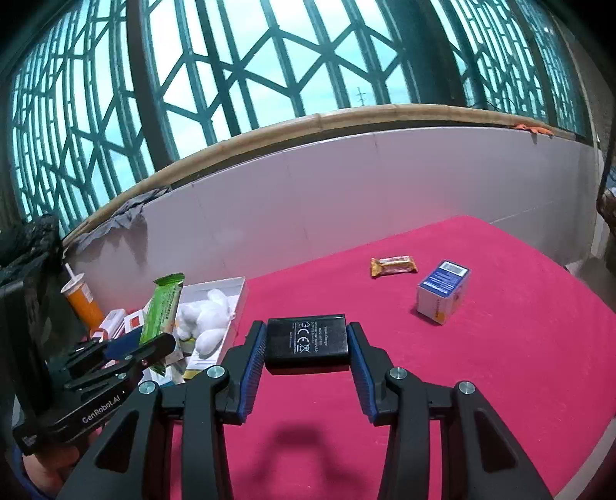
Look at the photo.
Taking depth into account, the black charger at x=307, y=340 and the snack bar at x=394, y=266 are 34.2 cm apart.
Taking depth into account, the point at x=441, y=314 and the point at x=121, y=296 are 74.4 cm apart.
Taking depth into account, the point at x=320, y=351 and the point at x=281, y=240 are 42.3 cm apart.
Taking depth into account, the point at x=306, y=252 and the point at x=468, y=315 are 36.0 cm apart.
